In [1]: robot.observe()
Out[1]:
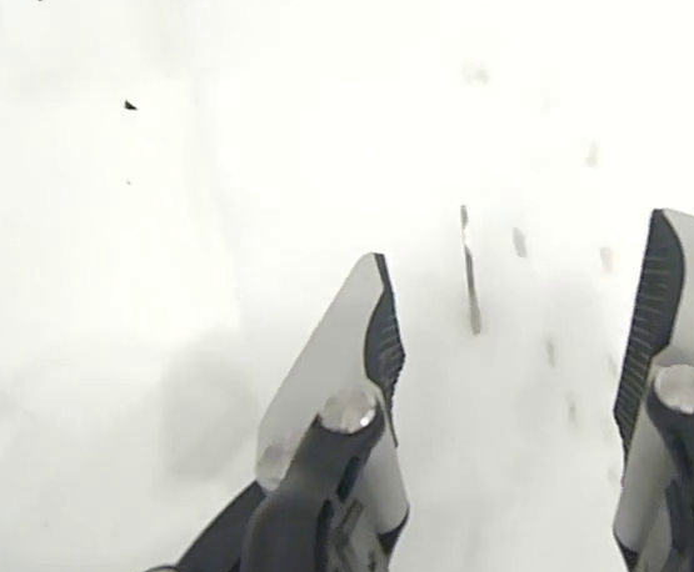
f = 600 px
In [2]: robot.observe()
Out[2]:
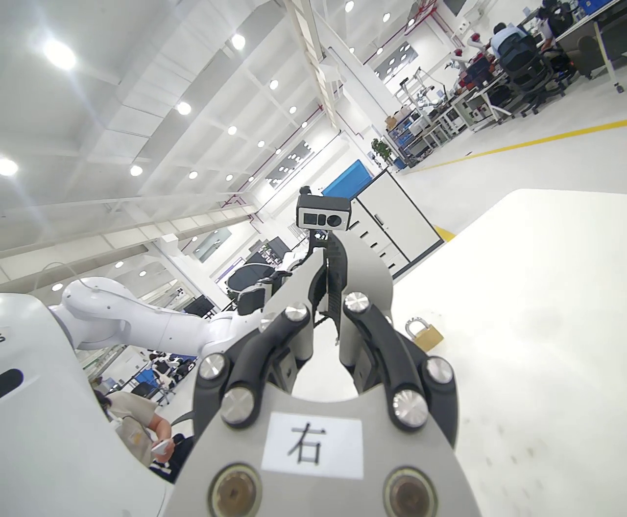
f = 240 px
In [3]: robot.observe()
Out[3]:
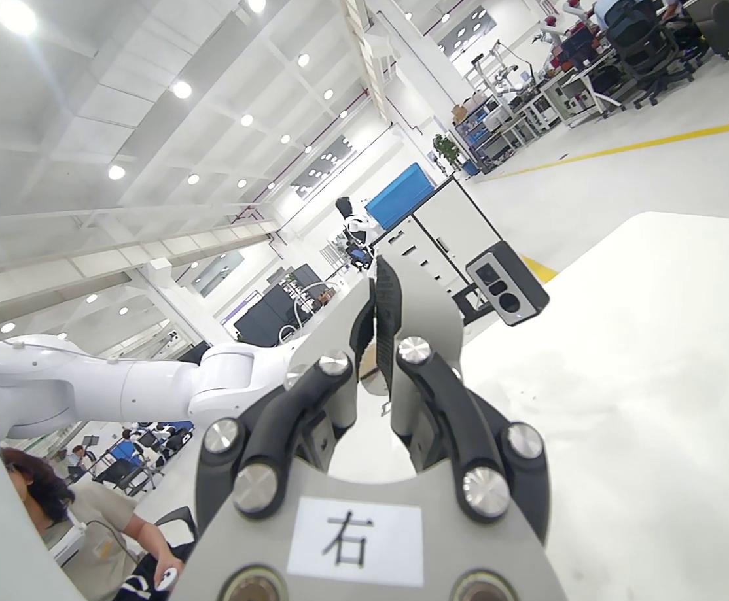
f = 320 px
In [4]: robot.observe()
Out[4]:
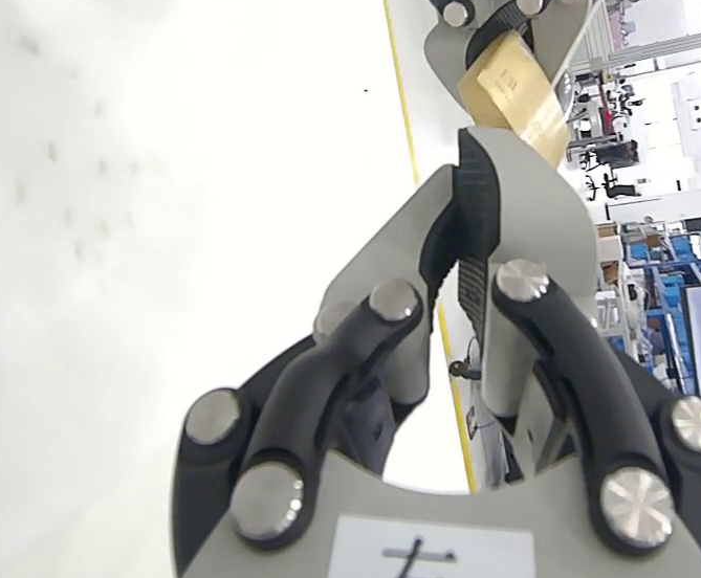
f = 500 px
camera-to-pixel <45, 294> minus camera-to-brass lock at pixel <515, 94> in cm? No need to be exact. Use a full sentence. How much farther pixel <45, 294> is than the brass lock at pixel <515, 94> from the camera: 11 cm.
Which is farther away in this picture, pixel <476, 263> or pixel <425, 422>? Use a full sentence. Depth comparison of pixel <476, 263> and pixel <425, 422>: the farther is pixel <425, 422>.
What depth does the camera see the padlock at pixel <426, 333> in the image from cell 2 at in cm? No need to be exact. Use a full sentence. The padlock at pixel <426, 333> in the image from cell 2 has a depth from the camera of 40 cm.
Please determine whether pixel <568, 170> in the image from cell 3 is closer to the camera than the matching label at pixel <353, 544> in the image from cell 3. nope
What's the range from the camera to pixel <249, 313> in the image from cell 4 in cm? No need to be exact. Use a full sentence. Relative to the camera, pixel <249, 313> in the image from cell 4 sits at a depth of 35 cm.
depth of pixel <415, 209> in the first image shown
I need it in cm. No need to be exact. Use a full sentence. The estimated depth of pixel <415, 209> in the first image shown from the camera is 16 cm.
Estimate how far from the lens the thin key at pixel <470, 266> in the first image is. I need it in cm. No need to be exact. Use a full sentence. Judging by eye, the thin key at pixel <470, 266> in the first image is 16 cm from the camera.
